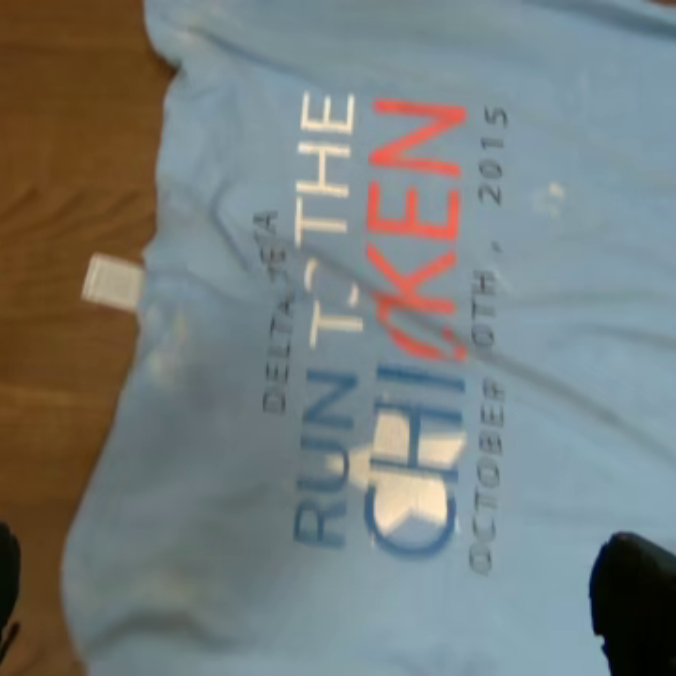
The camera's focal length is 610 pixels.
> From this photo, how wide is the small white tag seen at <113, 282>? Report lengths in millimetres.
My estimate is 34 millimetres.
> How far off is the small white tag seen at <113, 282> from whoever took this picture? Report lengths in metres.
The camera is 0.376 metres from the small white tag seen at <113, 282>.
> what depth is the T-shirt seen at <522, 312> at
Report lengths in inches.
Approximately 15.0 inches.
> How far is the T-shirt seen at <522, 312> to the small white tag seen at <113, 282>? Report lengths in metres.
Around 0.255 metres.
